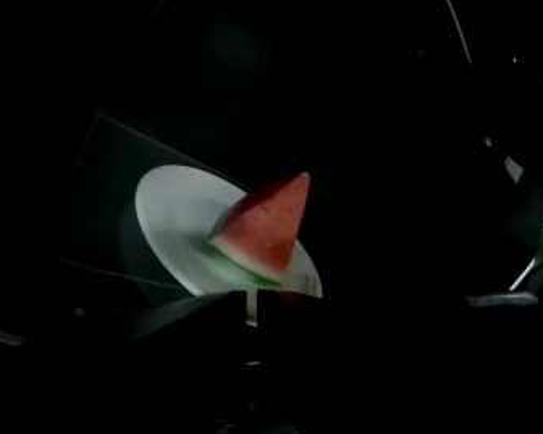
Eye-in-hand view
From this vantage point, how far off is pixel [134, 257]?
Answer: 34.0cm.
is pixel [146, 265] behind pixel [233, 62] depth-wise
True or false?
Answer: True.
Length of the straight line joining pixel [233, 62] and pixel [146, 258]?
Answer: 30.6cm.
Find the distance between pixel [149, 260] and the camera.
Answer: 35.5cm.
Could you estimate how far pixel [146, 258] is from the camera?
Answer: 35.1cm.
Estimate, in the real 3D scene, the distance from pixel [146, 265] to pixel [149, 260].
Answer: 1.1cm.
